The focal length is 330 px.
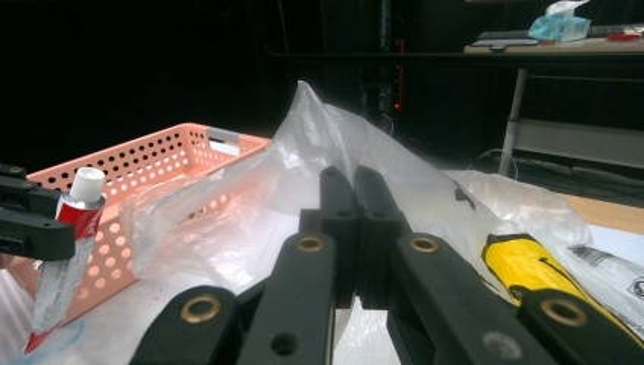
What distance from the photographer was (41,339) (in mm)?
209

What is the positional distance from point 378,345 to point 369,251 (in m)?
0.20

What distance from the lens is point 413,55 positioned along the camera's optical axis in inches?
40.18

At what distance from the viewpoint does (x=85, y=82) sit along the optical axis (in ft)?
3.18

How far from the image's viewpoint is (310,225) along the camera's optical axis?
83 mm

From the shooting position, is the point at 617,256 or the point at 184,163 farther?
the point at 184,163

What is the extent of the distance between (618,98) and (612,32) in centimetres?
34.0

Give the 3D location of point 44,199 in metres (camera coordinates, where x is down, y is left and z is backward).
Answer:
(0.010, 0.170, -0.202)

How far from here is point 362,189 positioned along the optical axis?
0.10 m

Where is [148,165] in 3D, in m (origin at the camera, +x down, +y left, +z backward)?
(-0.029, 0.268, -0.509)

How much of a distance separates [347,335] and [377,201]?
0.665 feet

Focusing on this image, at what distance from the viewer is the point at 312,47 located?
1456 mm

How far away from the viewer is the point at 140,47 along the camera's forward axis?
109.4 centimetres

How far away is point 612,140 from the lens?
4.259 ft

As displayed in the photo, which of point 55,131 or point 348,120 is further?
point 55,131

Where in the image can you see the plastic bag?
(319, 128)

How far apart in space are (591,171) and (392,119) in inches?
39.82

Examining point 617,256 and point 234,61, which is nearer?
point 617,256
